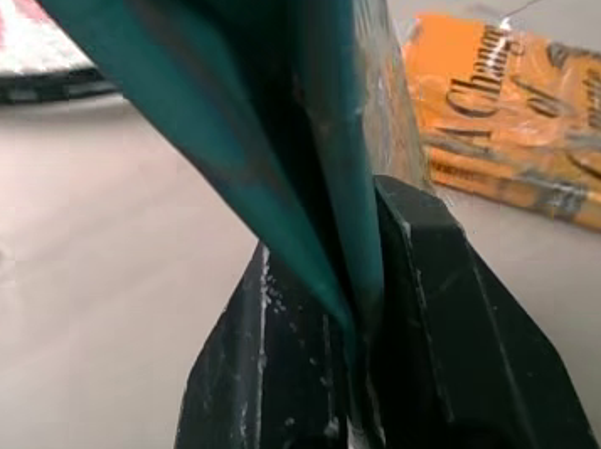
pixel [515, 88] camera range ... 377 mm
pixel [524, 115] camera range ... 360 mm
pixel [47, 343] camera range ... 245 mm
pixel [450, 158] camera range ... 334 mm
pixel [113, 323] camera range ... 256 mm
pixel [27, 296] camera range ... 258 mm
